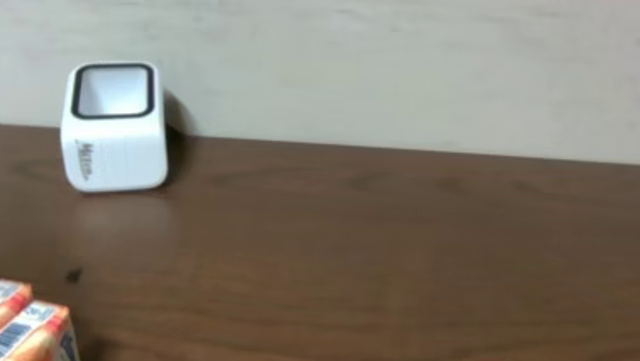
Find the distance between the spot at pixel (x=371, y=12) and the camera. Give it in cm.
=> 56.0 centimetres
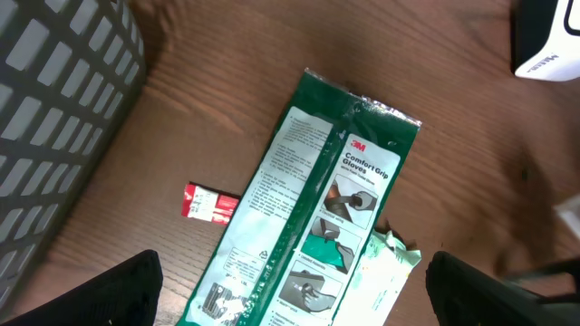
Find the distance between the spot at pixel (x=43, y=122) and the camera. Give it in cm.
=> 19.7 centimetres
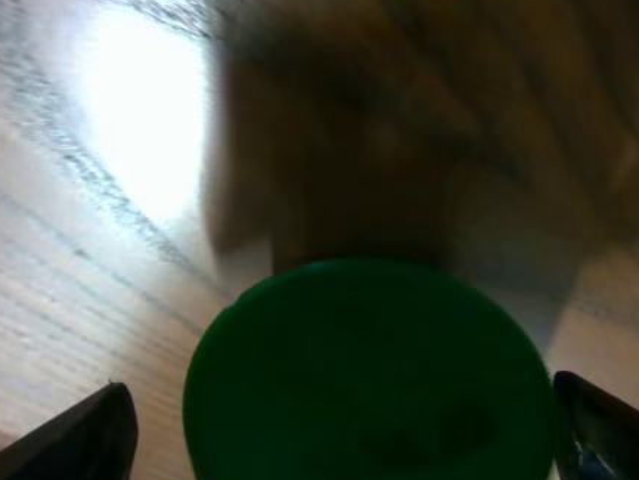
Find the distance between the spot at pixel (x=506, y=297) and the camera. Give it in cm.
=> 11.9 centimetres
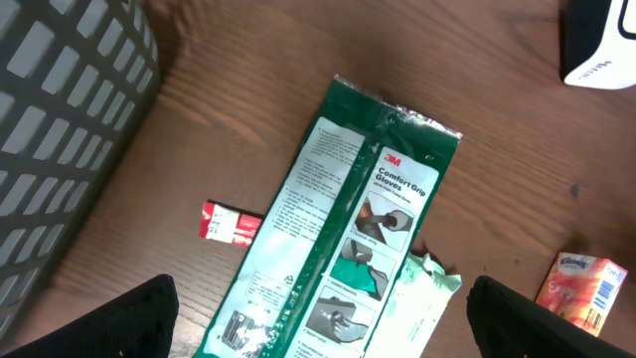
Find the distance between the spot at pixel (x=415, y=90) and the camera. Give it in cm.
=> 35.2 centimetres
